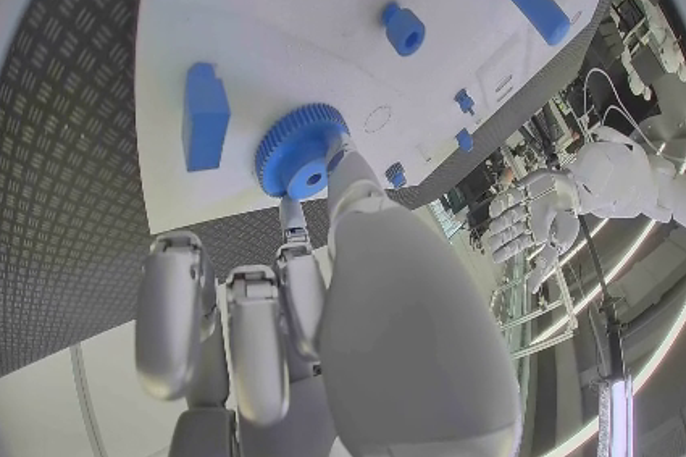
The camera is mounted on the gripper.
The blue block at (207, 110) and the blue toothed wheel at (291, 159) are 6.0 cm apart.
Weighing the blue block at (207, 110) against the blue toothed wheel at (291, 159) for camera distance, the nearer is the blue block.
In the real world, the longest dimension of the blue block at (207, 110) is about 3.1 cm.
